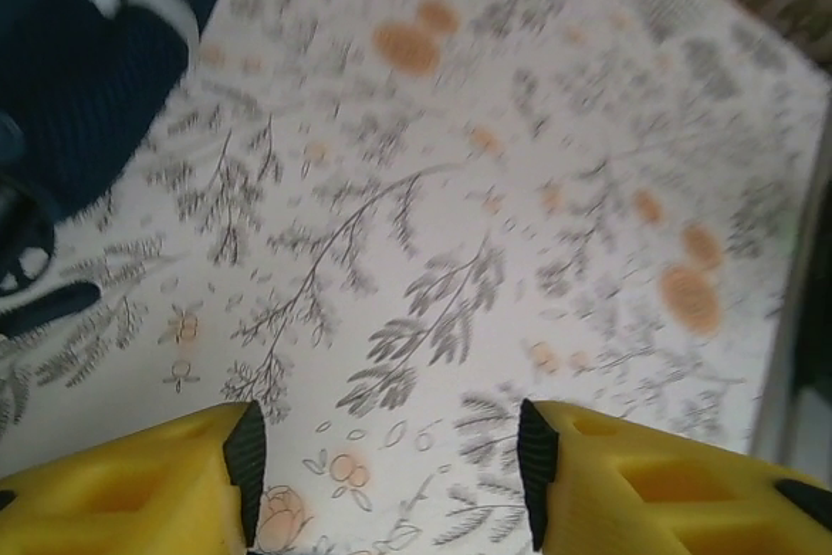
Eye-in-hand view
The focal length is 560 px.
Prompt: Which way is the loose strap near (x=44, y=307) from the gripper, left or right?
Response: left

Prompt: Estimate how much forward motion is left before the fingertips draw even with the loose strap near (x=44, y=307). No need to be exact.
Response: 3 inches

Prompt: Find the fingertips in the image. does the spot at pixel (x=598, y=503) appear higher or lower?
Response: lower

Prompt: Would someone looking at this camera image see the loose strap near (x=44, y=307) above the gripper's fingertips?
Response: yes

